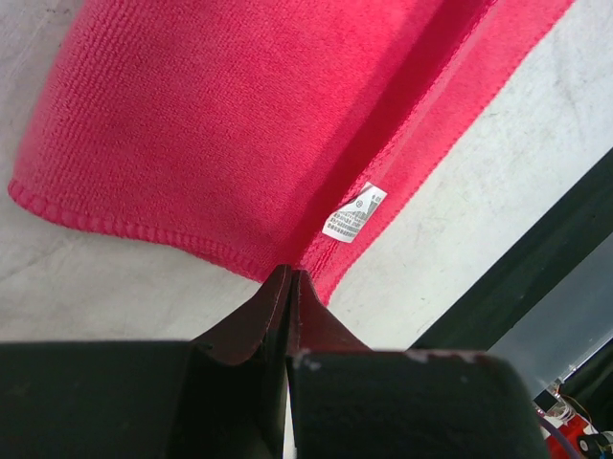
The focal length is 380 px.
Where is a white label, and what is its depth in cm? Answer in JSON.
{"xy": [343, 225], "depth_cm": 15.3}
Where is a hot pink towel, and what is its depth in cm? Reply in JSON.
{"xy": [205, 128], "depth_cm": 12.6}
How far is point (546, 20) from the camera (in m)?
0.17
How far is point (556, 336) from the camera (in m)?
0.49
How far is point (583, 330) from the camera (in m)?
0.54
